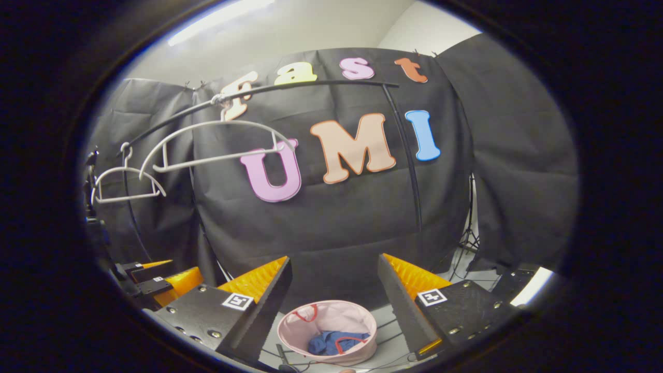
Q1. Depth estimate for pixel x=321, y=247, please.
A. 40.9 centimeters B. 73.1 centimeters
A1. B.

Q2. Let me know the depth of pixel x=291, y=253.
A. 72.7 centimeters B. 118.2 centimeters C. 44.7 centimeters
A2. A.

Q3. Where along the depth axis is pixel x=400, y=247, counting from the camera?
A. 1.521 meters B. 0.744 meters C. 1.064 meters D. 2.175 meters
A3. B.

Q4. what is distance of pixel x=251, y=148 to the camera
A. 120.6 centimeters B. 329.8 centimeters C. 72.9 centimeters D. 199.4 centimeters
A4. C.

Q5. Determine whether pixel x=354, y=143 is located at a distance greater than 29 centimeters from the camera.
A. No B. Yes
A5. B.

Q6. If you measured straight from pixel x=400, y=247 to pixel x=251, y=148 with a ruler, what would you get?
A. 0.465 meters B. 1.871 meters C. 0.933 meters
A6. C.

